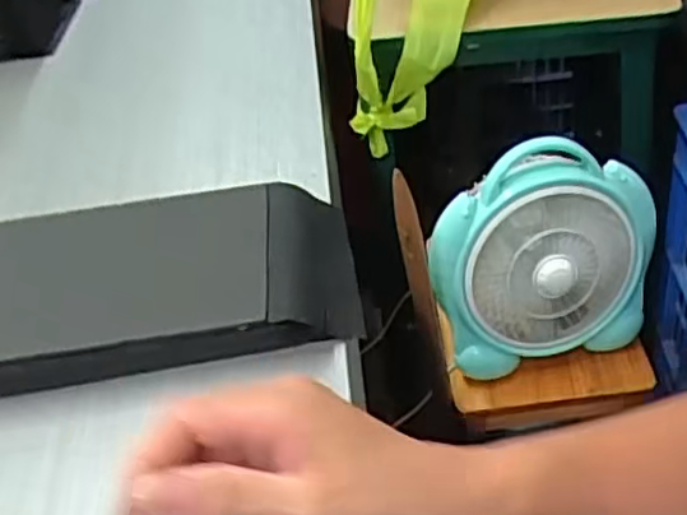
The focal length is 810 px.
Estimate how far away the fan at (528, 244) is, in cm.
86.3
